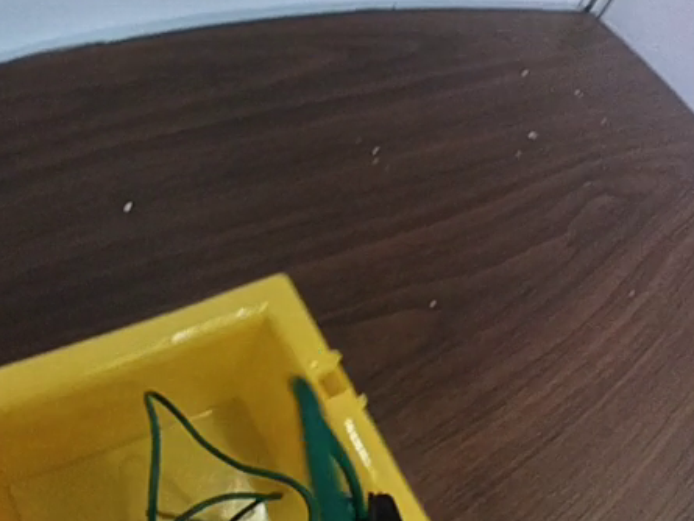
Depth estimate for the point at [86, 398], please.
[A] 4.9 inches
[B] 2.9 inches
[A] 4.9 inches
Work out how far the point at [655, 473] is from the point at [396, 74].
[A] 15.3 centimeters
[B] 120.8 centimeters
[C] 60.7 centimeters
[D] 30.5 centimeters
[D] 30.5 centimeters
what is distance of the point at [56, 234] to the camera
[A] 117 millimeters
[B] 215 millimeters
[B] 215 millimeters
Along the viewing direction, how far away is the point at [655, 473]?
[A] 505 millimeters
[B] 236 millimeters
[B] 236 millimeters
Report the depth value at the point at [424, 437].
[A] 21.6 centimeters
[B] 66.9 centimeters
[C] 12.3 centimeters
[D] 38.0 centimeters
[A] 21.6 centimeters
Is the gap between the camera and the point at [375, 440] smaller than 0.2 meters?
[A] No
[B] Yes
[B] Yes
